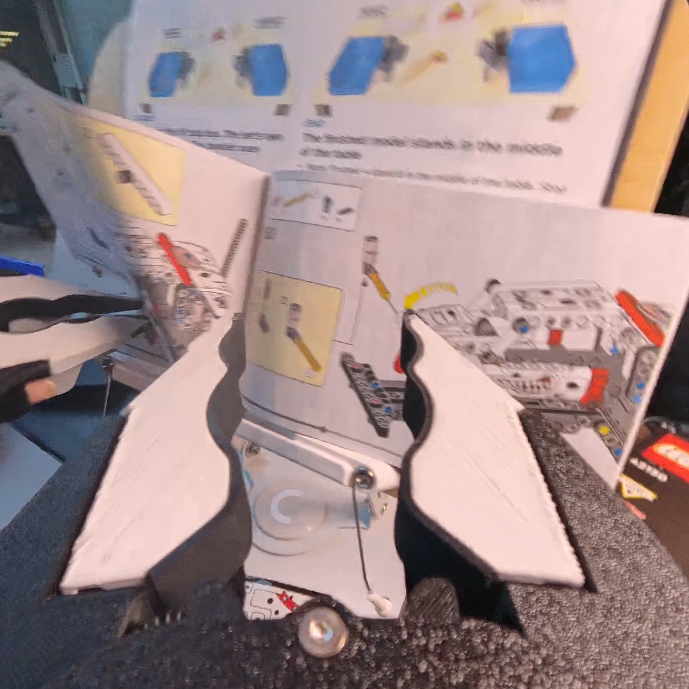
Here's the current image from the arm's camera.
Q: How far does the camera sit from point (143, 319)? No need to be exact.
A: It's roughly 11 in from the lens.
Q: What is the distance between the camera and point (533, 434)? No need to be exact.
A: Close to 3 in.
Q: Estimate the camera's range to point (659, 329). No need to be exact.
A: 6 in.
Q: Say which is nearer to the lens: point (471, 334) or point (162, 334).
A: I'd say point (471, 334).
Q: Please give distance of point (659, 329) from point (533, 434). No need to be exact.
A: Looks like 4 in.
